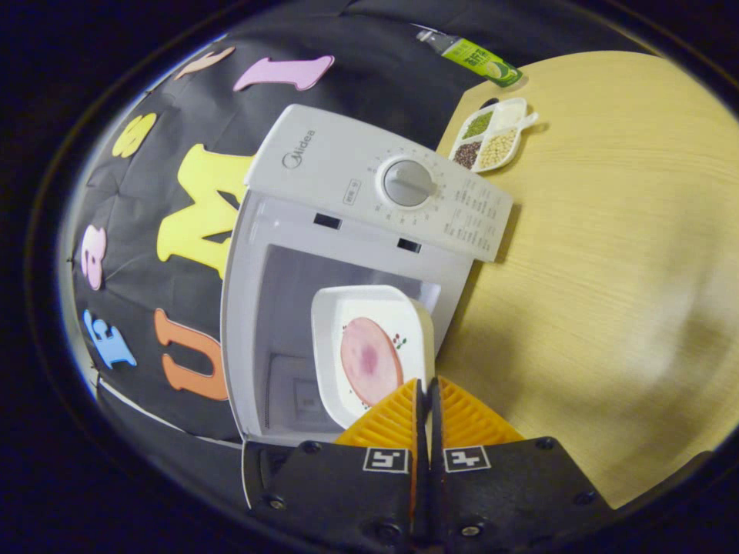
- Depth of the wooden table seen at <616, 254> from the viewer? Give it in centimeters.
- About 10.9 cm.
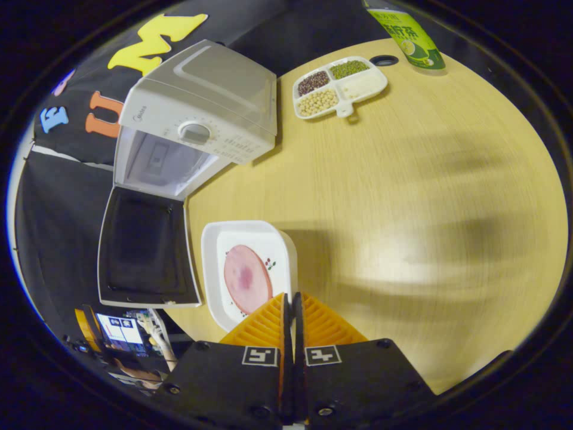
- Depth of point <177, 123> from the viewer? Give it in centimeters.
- About 18.8 cm.
